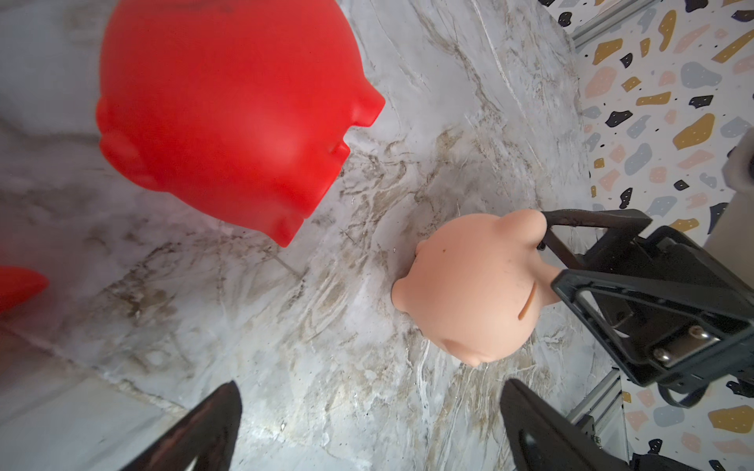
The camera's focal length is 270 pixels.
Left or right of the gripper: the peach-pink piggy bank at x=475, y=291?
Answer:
Looks like right.
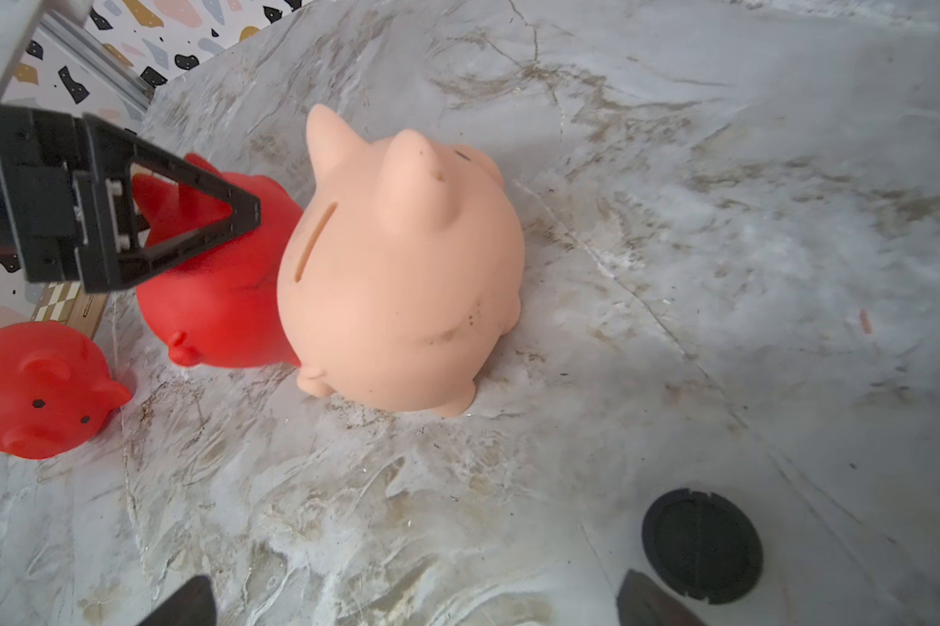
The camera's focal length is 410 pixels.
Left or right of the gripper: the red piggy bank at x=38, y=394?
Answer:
Looks like left.
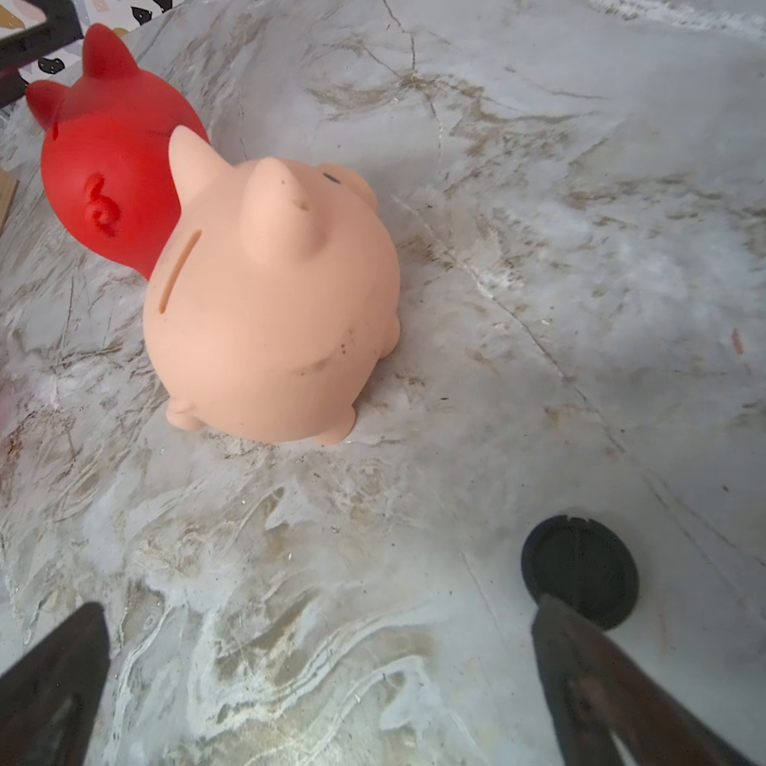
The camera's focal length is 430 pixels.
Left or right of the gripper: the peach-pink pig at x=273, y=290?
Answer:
Looks like left.
